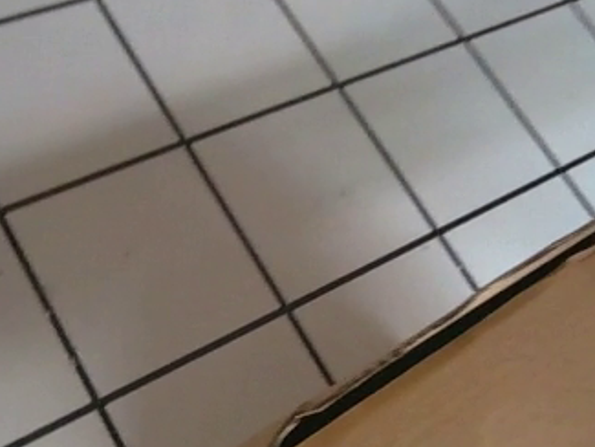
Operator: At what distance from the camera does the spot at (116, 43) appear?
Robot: It's about 385 millimeters away.
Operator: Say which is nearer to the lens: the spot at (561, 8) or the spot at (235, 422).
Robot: The spot at (235, 422), by the look of it.
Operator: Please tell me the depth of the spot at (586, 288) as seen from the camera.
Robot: Depth: 208 millimeters.
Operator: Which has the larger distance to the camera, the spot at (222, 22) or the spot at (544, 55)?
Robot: The spot at (544, 55) is further.
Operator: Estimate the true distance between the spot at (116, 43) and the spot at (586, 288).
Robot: About 274 millimeters, straight-line.
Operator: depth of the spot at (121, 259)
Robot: About 330 millimeters.
